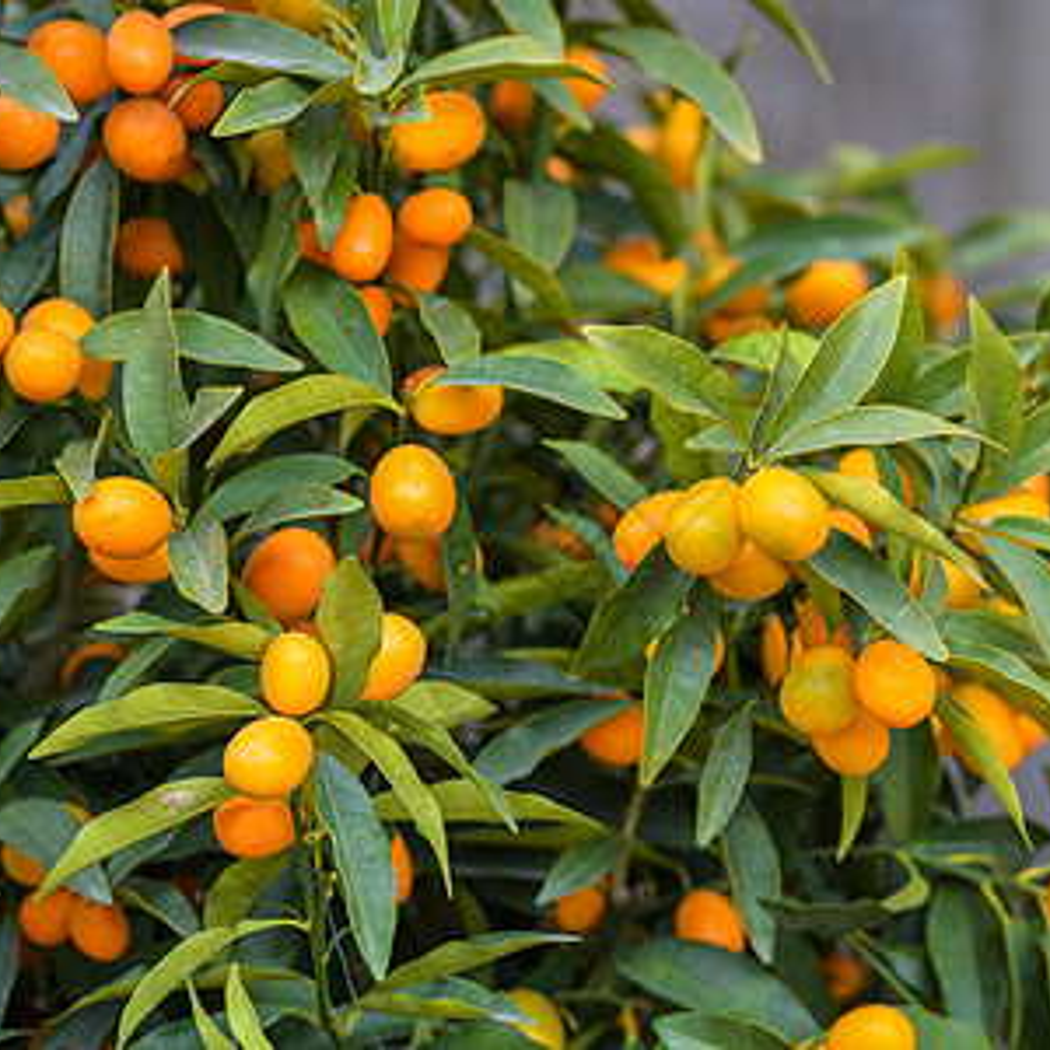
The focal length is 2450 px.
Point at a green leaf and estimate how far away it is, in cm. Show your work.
Pixel: (148, 715)
Edge pixels: (29, 754), (264, 705)
Apparent size = sqrt((264 - 29)^2 + (754 - 705)^2) = 240 px
Actual size ≈ 6.7 cm
Distance from the camera = focal length * actual size / apparent size = 2450 * 6.7 / 240 = 68.4 cm
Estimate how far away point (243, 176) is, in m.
0.771
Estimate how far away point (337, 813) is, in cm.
69.2
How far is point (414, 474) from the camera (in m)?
0.713
